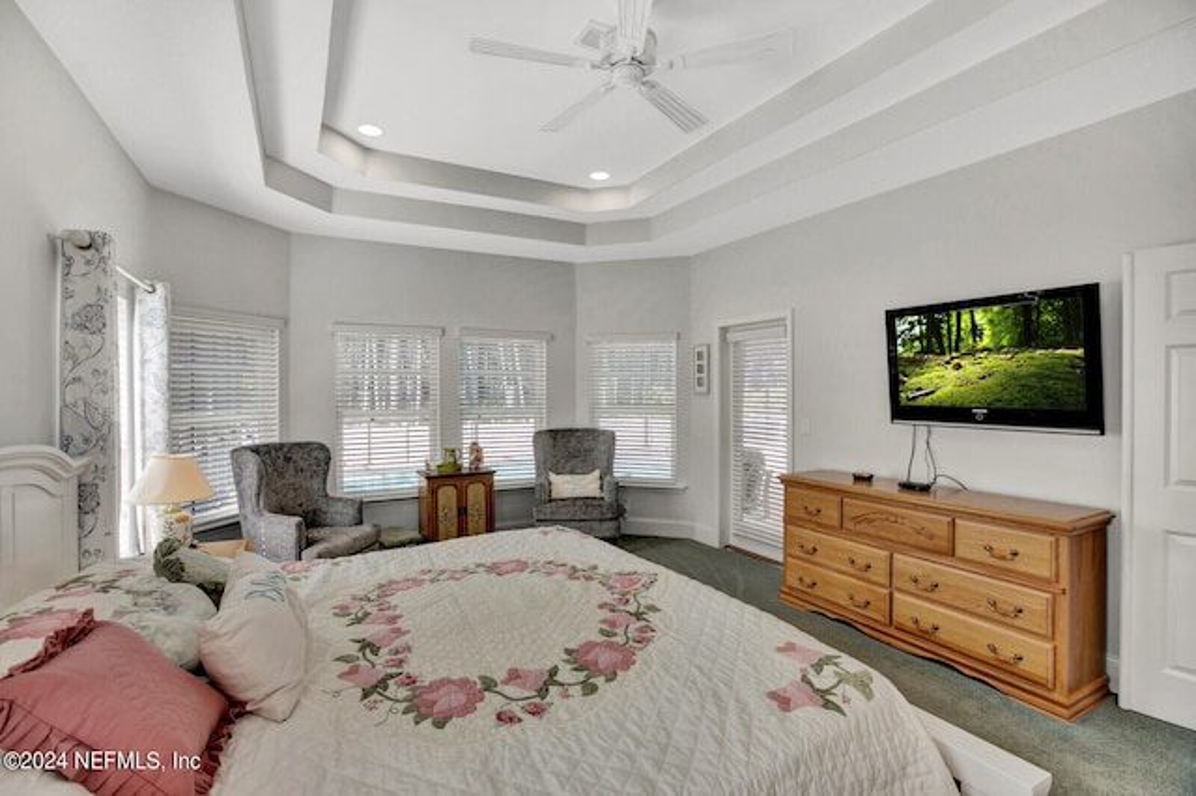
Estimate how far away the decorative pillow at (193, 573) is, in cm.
179.2
